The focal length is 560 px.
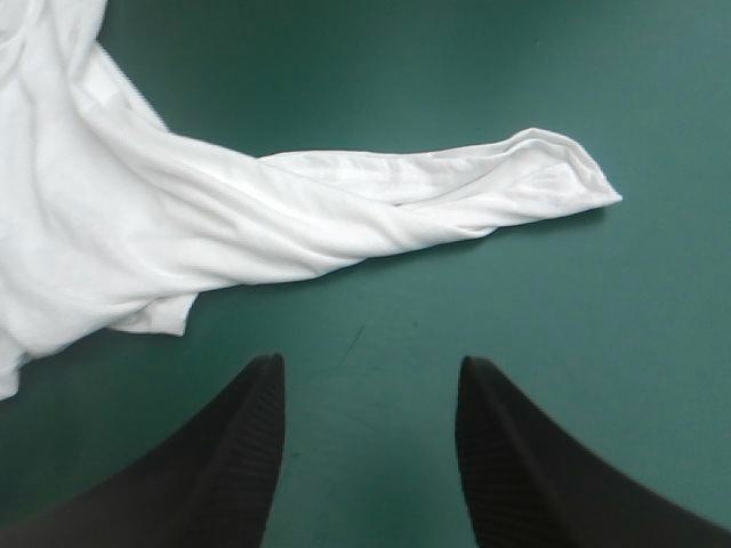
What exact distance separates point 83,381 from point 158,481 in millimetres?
330

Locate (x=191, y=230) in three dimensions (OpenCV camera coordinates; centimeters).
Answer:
(-12.0, -1.2, 39.1)

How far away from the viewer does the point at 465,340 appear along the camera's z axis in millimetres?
360

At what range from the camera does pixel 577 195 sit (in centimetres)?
38.6

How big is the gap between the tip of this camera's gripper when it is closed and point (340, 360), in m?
0.24

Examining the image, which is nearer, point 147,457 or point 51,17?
point 147,457

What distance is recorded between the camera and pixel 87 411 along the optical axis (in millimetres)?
354

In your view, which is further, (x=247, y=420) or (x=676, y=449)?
(x=676, y=449)

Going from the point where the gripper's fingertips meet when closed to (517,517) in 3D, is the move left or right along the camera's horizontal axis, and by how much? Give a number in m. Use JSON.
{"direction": "right", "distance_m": 0.020}

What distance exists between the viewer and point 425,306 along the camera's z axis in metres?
0.37

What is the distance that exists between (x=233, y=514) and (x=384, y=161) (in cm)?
33.6

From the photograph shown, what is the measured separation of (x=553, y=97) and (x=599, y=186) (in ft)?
0.27

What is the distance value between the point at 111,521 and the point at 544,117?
415 millimetres

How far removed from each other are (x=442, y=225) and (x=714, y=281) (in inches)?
7.04

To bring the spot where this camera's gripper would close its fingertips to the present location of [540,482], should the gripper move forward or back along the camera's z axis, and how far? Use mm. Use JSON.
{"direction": "back", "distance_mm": 48}

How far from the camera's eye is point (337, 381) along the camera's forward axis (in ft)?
1.16

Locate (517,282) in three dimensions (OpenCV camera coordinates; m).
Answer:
(0.102, 0.023, 0.373)

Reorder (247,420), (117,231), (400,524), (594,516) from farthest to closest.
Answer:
(117,231) → (400,524) → (247,420) → (594,516)

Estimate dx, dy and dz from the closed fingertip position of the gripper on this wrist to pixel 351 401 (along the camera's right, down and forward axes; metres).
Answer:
(-0.009, 0.063, 0.226)

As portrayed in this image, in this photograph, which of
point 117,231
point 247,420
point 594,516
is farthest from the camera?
point 117,231

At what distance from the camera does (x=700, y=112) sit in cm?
41.8

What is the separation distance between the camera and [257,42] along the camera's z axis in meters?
0.46

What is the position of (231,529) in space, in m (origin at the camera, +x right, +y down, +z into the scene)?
(-0.019, 0.041, 0.082)

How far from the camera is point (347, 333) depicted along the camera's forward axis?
0.36m

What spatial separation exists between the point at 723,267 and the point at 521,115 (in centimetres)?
17.0

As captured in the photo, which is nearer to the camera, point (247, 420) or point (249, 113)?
point (247, 420)

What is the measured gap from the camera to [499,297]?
1.214 feet
